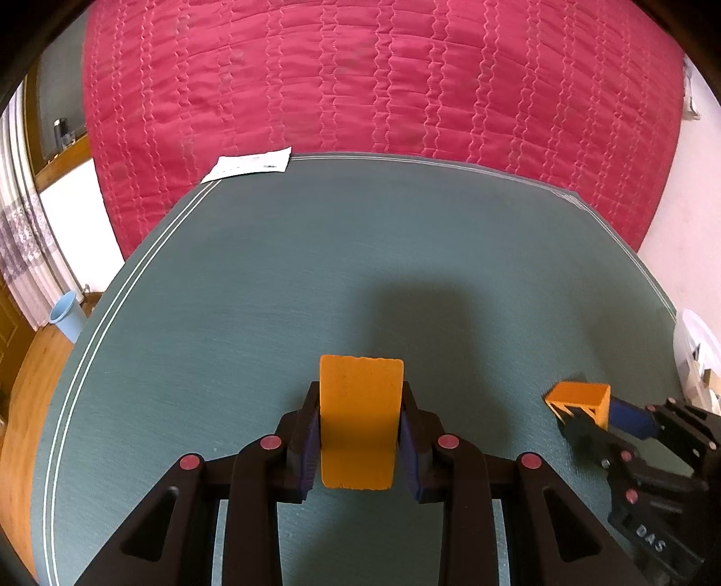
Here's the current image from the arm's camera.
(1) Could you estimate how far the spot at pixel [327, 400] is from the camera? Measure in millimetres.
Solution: 97 mm from the camera.
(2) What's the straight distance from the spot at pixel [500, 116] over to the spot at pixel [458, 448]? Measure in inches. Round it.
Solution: Approximately 24 in.
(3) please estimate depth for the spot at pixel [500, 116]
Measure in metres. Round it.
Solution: 0.41 m or so.
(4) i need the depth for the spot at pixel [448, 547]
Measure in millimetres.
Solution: About 41 mm.
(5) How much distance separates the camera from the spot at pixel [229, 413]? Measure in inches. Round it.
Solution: Around 5 in.
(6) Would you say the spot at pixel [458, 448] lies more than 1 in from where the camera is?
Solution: Yes
